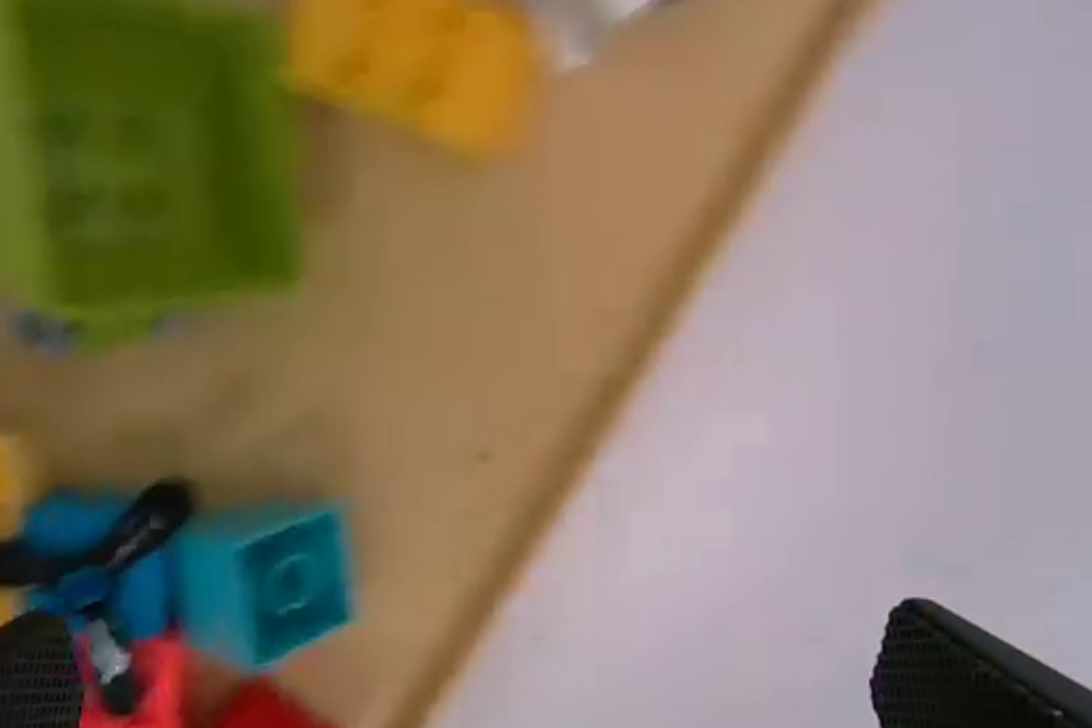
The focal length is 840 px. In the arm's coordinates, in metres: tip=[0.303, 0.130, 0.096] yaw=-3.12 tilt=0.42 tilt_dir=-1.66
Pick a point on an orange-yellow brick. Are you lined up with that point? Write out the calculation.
Orange-yellow brick: at (412, 48)
Spot straight below the gripper: (456, 460)
Gap right in the picture ≈ -0.010 m
Gap up in the picture ≈ 0.099 m
Picture right, in the arm's axes = (cos(yaw), sin(yaw)) = (cos(-3.12), sin(-3.12)) = (-1.000, -0.022)
Picture up, in the arm's axes = (-sin(yaw), cos(yaw)) = (0.022, -1.000)
Move = gap right * picture right + gap up * picture up = -0.010 * (-1.000, -0.022) + 0.099 * (0.022, -1.000) = (0.012, -0.099) m
Goal = tip + move = (0.303, 0.130) + (0.012, -0.099) = (0.315, 0.031) m
Length of the move = sqrt(0.012^2 + (-0.099)^2) = 0.100 m
Lined up (within 0.02 m)? 0.100 >= 0.02, so no
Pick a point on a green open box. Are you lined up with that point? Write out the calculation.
Green open box: at (140, 138)
Spot straight below the gripper: (456, 460)
Gap right in the picture ≈ -0.066 m
Gap up in the picture ≈ 0.075 m
Picture right, in the arm's axes = (cos(yaw), sin(yaw)) = (cos(-3.12), sin(-3.12)) = (-1.000, -0.022)
Picture up, in the arm's axes = (-sin(yaw), cos(yaw)) = (0.022, -1.000)
Move = gap right * picture right + gap up * picture up = -0.066 * (-1.000, -0.022) + 0.075 * (0.022, -1.000) = (0.068, -0.074) m
Goal = tip + move = (0.303, 0.130) + (0.068, -0.074) = (0.371, 0.056) m
Length of the move = sqrt(0.068^2 + (-0.074)^2) = 0.100 m
Lined up (within 0.02 m)? 0.100 >= 0.02, so no
